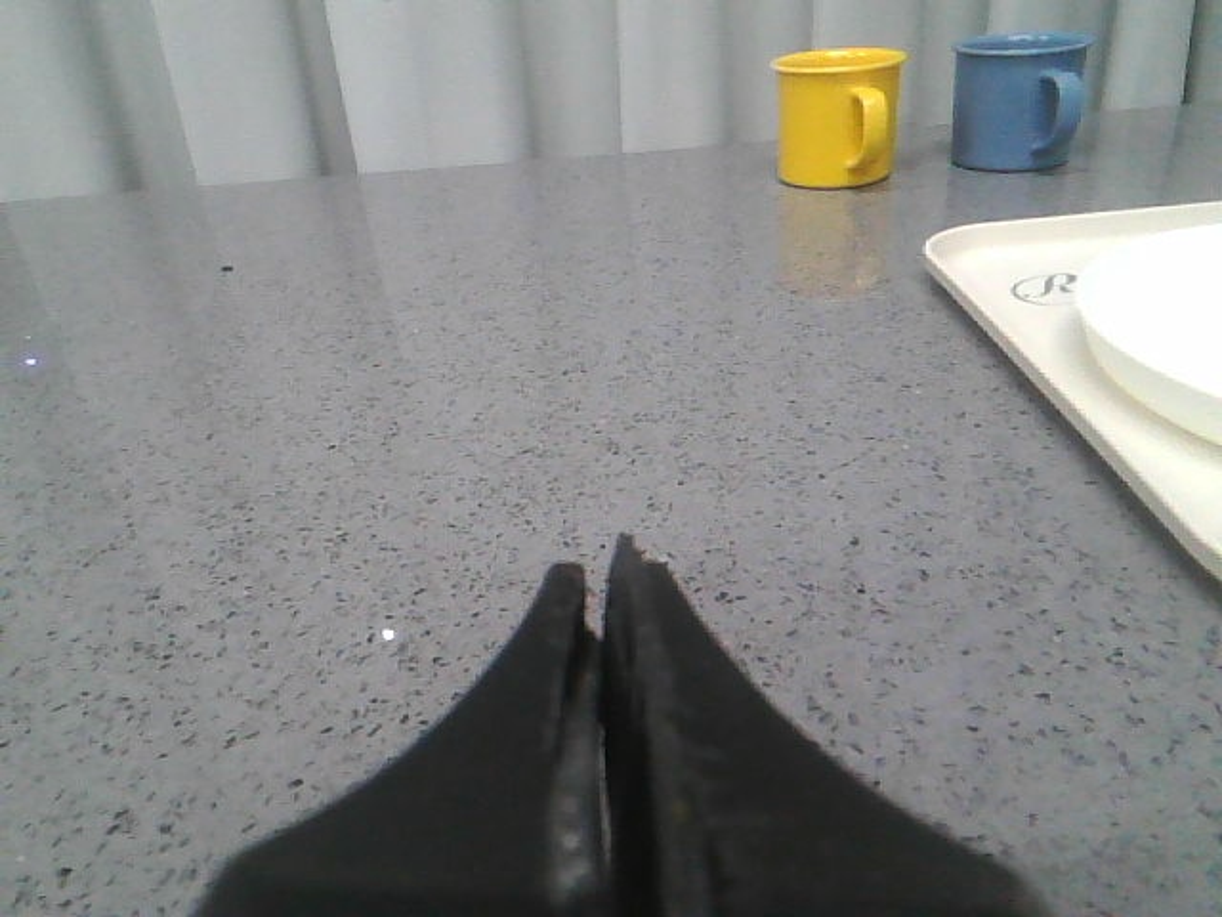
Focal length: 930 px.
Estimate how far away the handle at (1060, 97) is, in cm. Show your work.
Real size: about 4.0 cm
Opposite edges: (1055, 146), (1064, 71)
Size in pixels = sqrt((1064 - 1055)^2 + (146 - 71)^2) = 76 px
Depth = focal length * real size / size in pixels = 930 * 4.0 / 76 = 48.9 cm
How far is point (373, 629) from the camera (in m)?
0.227
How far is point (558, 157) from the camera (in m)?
0.711
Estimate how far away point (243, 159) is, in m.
0.692
